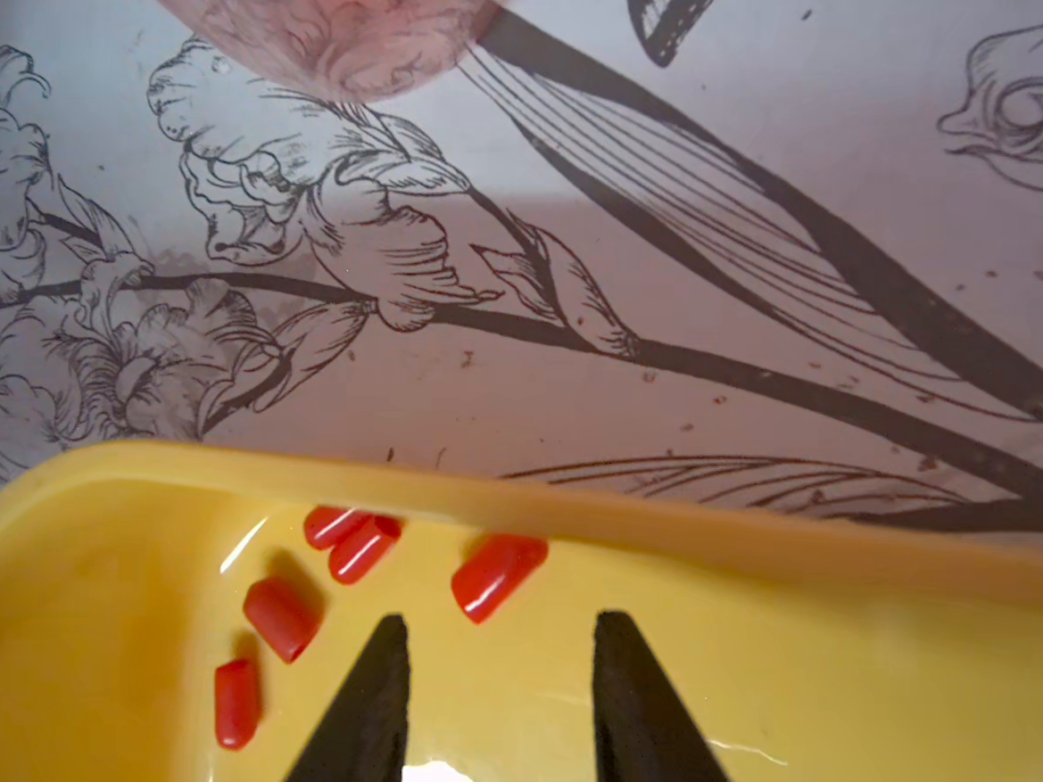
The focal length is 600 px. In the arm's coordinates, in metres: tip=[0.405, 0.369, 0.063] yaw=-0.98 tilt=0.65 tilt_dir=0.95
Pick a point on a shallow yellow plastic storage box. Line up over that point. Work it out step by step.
Shallow yellow plastic storage box: at (931, 695)
Spot straight below the gripper: (556, 572)
Gap right in the picture ≈ 0.074 m
Gap up in the picture ≈ -0.017 m
Picture right, in the arm's axes = (cos(yaw), sin(yaw)) = (cos(-0.98), sin(-0.98)) = (0.557, -0.830)
Picture up, in the arm's axes = (-sin(yaw), cos(yaw)) = (0.830, 0.557)
Move = gap right × picture right + gap up × picture up = 0.074 × (0.557, -0.830) + (-0.017) × (0.830, 0.557) = (0.027, -0.071) m
Goal = tip + move = (0.405, 0.369) + (0.027, -0.071) = (0.432, 0.298) m
Distance to move = √(0.027² + (-0.071)²) = 0.076 m
Lined up before moving (within 0.02 m)? 0.076 ≥ 0.02, so no
